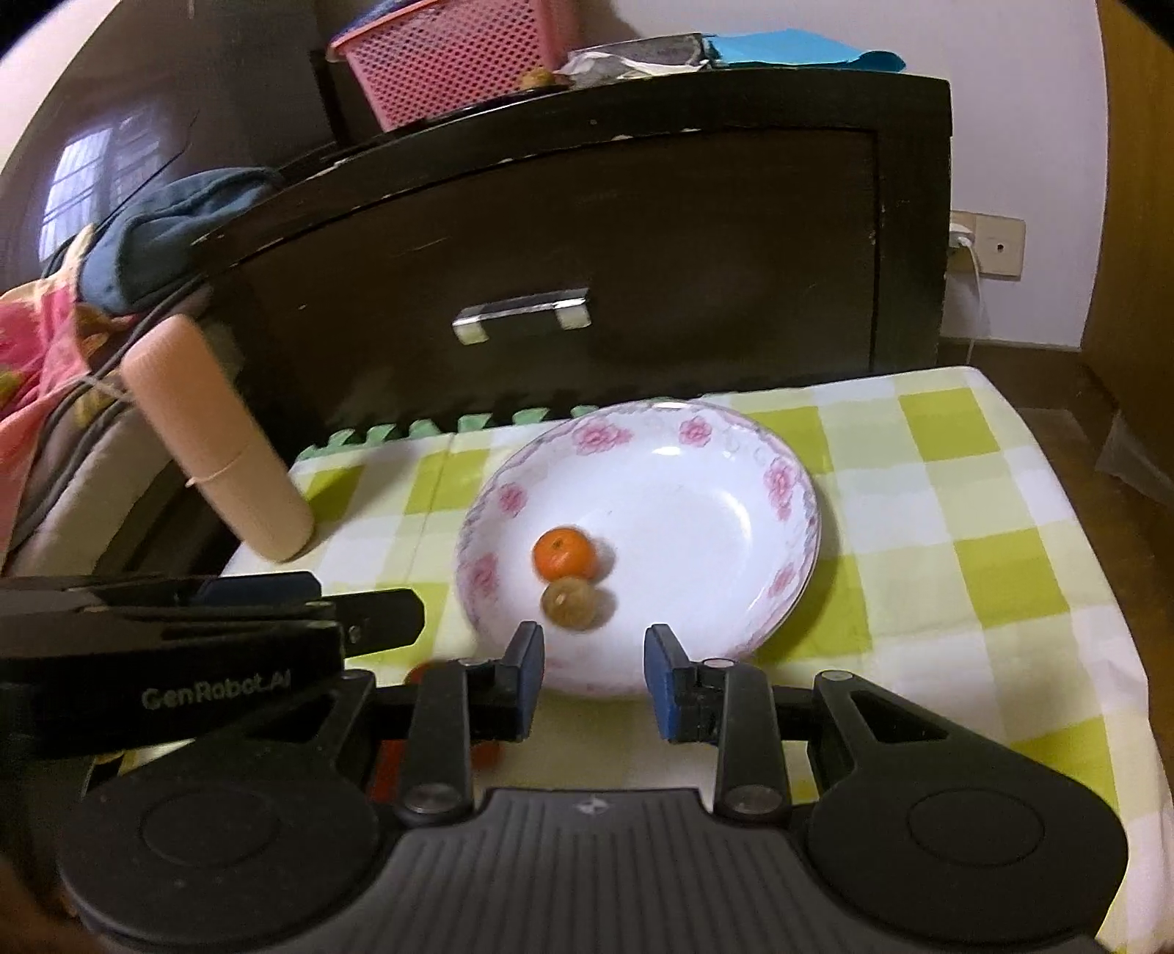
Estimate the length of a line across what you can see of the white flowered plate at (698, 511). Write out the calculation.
Actual size ≈ 17.4 cm
Edges: (462, 605), (811, 484)
Apparent size = √((811 - 462)² + (605 - 484)²) = 369 px
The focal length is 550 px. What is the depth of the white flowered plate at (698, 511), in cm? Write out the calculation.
Depth = focal length × actual size / apparent size = 550 × 17.4 / 369 = 25.9 cm
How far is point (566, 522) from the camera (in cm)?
30.1
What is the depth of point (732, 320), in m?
0.312
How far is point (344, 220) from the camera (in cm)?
29.8
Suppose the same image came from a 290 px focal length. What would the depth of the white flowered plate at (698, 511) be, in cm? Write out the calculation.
Depth = focal length × actual size / apparent size = 290 × 17.4 / 369 = 13.7 cm
